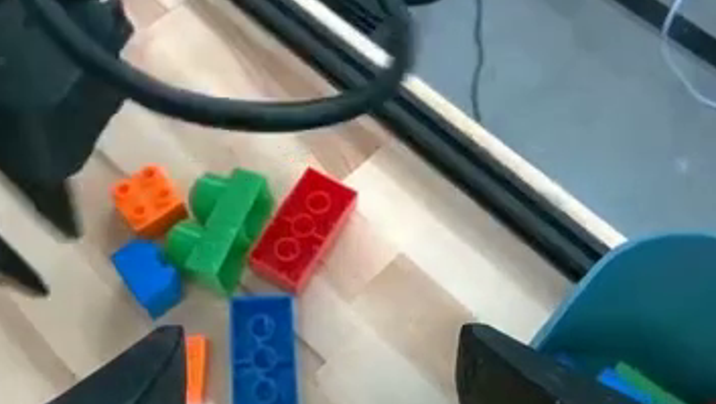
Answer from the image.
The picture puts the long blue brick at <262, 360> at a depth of 33.0 cm.
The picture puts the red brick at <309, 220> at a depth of 35.3 cm.
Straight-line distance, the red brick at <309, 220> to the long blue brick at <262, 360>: 7.8 cm.
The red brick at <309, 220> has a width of 3.6 cm.
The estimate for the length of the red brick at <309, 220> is 6.8 cm.
